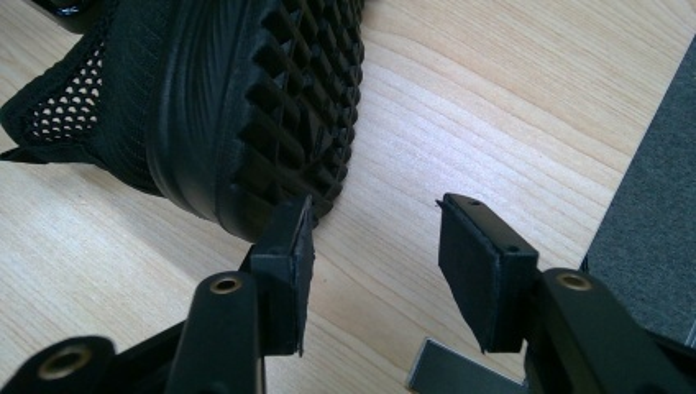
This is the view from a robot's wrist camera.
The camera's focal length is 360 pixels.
| depth reading for point (542, 222) | 16.2 cm |
| which nearer point (675, 263) or point (552, 54) | point (552, 54) |
| distance between point (542, 222) and point (675, 263) | 89.9 cm |
| point (141, 353) ↔ point (512, 288) distance | 7.1 cm |
| closer to viewer point (119, 117) vs point (141, 353) | point (141, 353) |
| point (512, 288) camera depth | 7.3 cm |
| point (288, 22) depth (from camera) | 9.3 cm |
